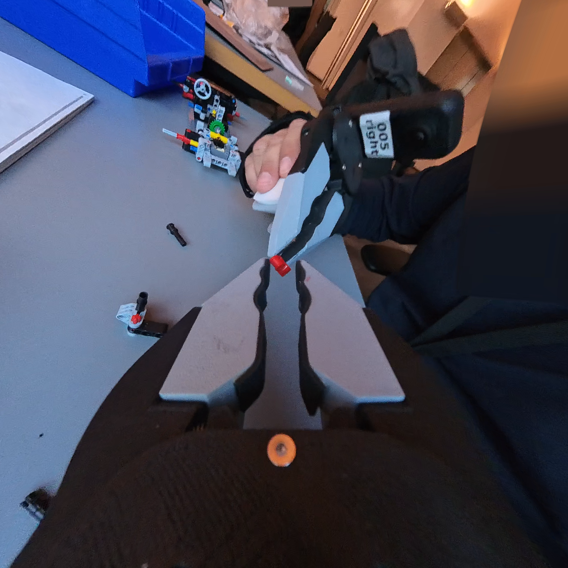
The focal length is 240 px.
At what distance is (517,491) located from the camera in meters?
0.201

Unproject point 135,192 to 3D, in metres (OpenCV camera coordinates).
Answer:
(-0.144, -0.089, 0.231)

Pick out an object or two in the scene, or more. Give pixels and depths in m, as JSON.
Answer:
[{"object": "grey table", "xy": [92, 215], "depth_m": 0.194}]

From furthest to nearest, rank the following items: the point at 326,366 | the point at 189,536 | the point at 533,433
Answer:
the point at 533,433 > the point at 326,366 > the point at 189,536

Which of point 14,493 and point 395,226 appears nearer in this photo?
point 14,493

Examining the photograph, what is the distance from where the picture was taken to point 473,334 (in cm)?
23.9

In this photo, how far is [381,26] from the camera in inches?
171.40

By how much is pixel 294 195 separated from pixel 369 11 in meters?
6.696

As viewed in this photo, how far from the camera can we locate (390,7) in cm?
422.2

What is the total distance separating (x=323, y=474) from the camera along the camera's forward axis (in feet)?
0.152

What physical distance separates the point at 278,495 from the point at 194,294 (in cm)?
17.5

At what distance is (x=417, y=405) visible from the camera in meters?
0.062

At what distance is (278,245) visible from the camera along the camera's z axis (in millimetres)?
166

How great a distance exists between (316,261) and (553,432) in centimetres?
26.0

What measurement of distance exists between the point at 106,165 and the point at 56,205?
0.073 meters

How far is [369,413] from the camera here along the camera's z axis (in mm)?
60

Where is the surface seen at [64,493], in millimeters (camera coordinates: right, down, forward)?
(-43, 41, 47)

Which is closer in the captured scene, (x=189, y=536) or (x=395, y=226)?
(x=189, y=536)
